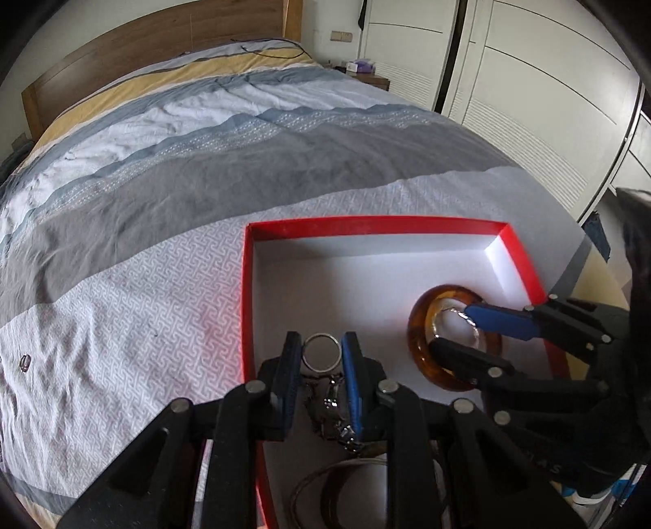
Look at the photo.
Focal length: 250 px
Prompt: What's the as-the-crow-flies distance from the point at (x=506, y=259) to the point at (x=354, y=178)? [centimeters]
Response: About 16.0 cm apart.

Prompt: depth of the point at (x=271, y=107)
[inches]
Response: That's 14.4 in.

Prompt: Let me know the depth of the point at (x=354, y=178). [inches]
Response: Approximately 9.1 in.

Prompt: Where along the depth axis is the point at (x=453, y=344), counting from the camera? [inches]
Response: Roughly 4.8 in.

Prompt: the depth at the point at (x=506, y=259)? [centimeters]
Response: Estimated at 16.9 cm.

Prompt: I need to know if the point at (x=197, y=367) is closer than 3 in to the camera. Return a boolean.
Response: false

